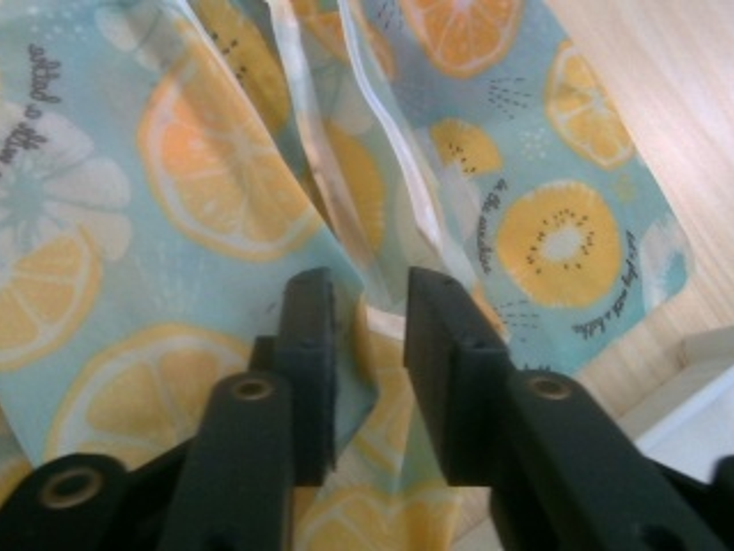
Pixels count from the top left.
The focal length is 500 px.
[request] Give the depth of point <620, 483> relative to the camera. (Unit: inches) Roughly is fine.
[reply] 2 in
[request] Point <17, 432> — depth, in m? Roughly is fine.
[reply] 0.11 m
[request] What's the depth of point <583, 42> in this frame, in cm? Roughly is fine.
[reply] 25 cm
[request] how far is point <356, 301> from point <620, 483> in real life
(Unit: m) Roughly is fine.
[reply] 0.08 m
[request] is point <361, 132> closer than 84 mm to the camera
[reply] no
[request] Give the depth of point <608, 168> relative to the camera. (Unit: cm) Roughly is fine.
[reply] 18 cm
